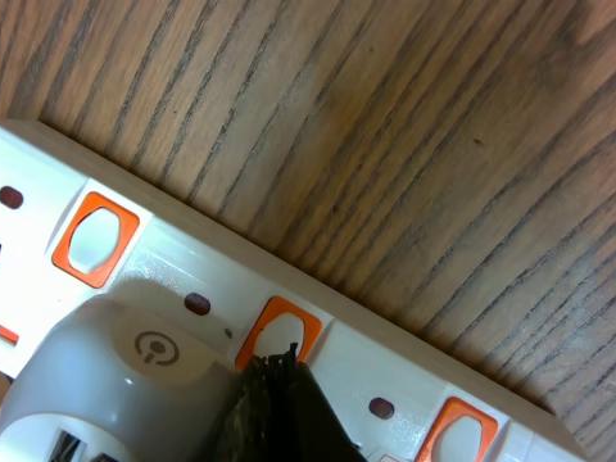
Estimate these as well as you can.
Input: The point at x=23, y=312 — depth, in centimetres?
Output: about 11 centimetres
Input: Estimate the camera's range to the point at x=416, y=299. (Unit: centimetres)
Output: about 13 centimetres
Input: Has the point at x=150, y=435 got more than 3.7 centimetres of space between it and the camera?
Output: yep
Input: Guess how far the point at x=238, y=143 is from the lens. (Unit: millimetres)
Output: about 120 millimetres
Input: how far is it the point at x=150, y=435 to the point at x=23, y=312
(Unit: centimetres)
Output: about 6 centimetres
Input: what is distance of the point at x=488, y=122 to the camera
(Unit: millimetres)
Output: about 114 millimetres
